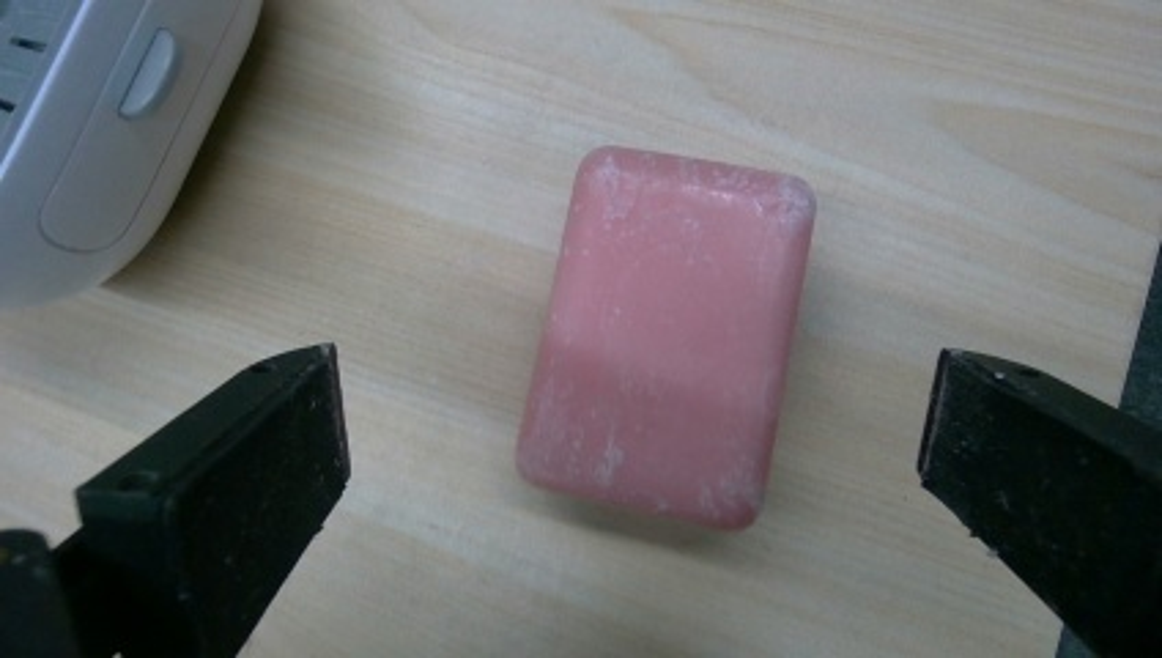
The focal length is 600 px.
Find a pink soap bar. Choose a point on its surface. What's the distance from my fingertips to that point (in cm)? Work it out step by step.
Where the fingertips would meet: at (626, 374), depth ~ 11.2 cm
Pink soap bar: at (659, 376), depth ~ 12.1 cm
Forward = object depth - fingertip depth = 12.1 - 11.2 = 0.9 cm
Right of the fingertips ~ 0.7 cm
Down from the fingertips ~ 0.1 cm
Straight-line distance = sqrt(forward**2 + right**2 + down**2) = sqrt(0.9**2 + 0.7**2 + 0.1**2) = 1.1 cm
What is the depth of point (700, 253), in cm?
12.2
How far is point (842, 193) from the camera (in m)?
0.151
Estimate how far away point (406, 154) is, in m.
0.165
